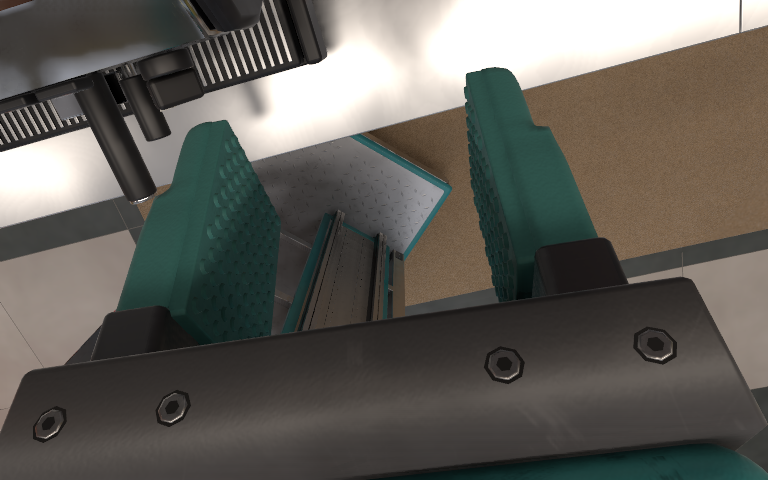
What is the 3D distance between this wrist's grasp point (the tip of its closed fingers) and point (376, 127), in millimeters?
478

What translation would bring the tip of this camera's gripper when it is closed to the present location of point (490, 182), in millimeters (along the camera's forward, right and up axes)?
(-32, 26, -10)

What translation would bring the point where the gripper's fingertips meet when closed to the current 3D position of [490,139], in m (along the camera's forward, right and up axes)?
(-0.032, 0.026, -0.002)

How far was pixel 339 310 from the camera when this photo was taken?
1.111 meters

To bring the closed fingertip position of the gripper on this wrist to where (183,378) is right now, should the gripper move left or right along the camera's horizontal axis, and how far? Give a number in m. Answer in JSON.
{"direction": "left", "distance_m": 0.021}

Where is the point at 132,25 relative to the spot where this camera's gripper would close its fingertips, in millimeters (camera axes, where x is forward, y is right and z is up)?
(130, -122, 88)

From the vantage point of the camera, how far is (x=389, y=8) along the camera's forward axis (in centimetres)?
54.2

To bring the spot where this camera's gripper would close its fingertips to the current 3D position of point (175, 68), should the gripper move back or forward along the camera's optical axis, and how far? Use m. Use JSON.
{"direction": "forward", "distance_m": 0.160}

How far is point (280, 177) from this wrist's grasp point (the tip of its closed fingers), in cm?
137.8

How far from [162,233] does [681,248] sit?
1.888 meters

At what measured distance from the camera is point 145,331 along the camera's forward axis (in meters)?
0.082

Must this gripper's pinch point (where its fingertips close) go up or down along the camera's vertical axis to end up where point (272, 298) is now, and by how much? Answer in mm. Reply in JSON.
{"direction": "down", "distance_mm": 36}

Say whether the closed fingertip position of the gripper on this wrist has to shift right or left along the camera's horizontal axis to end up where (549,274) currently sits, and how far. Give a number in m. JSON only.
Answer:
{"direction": "right", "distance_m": 0.030}

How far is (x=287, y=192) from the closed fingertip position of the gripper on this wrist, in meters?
1.389

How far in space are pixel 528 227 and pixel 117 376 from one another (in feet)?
0.215

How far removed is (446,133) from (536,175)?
149.5 cm

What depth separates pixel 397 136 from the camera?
154.9cm

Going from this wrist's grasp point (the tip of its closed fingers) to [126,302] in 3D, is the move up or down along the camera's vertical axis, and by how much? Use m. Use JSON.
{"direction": "down", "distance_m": 0.032}

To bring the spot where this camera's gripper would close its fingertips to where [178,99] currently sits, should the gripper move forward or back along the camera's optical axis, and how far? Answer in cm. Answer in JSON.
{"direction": "forward", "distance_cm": 17.3}

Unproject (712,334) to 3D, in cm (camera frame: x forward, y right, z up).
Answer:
(6.0, 3.9, -1.1)
